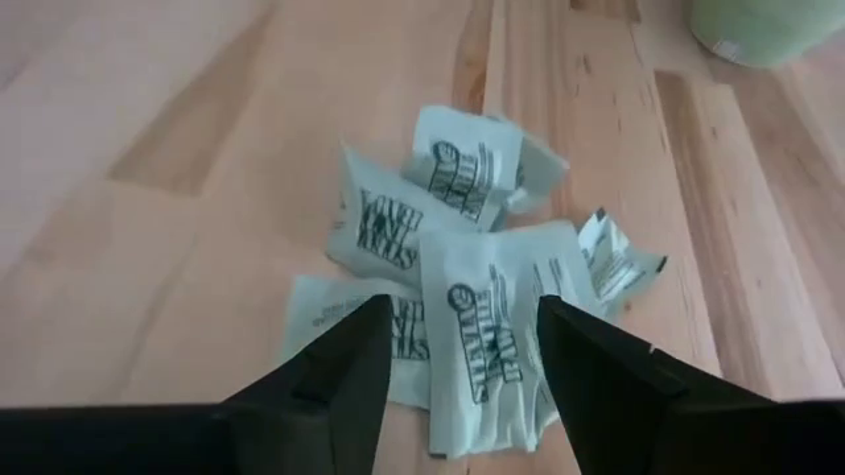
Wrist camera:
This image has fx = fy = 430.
What is the vertical displacement of the solid green cup at pixel (758, 32) from the gripper axis in the end effector's frame? Answer in inches.
=> up 3.2
Q: in the end effector's frame, how should the end effector translate to align with the packet at pixel (388, 210)? Answer in inches.
=> left 0.9, up 0.7
How far must I translate sideways so my jaws align with the solid green cup at pixel (758, 32)? Answer in inches.
=> right 6.3
What's the approach-axis offset to the packet at pixel (388, 210) from the fingertips? Answer in inches.
=> 1.2
How far in front of the end effector tip, along its axis, is the solid green cup at pixel (758, 32)? Answer in inches.
=> 5.8
